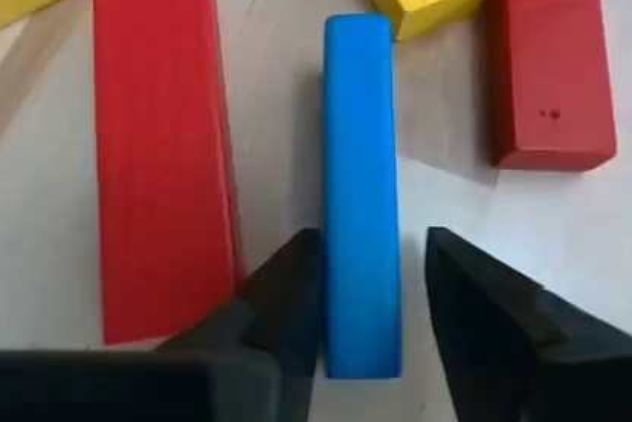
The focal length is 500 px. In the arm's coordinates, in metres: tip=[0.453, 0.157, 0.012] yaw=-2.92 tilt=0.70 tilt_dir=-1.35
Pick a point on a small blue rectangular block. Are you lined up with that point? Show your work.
Small blue rectangular block: pixel (362, 248)
Where the gripper would land, going straight down: (370, 250)
Gap right in the image ≈ -0.004 m
Gap up in the image ≈ -0.002 m
Image right, in the arm's axes = (cos(yaw), sin(yaw)) = (cos(-2.92), sin(-2.92)) = (-0.976, -0.220)
Image up, in the arm's axes = (-sin(yaw), cos(yaw)) = (0.220, -0.976)
Move = gap right × image right + gap up × image up = -0.004 × (-0.976, -0.220) + (-0.002) × (0.220, -0.976) = (0.003, 0.003) m
Target = tip + move = (0.453, 0.157) + (0.003, 0.003) = (0.456, 0.160) m
Length of the move = √(0.003² + 0.003²) = 0.004 m
Lined up (within 0.02 m)? 0.004 < 0.02, so yes
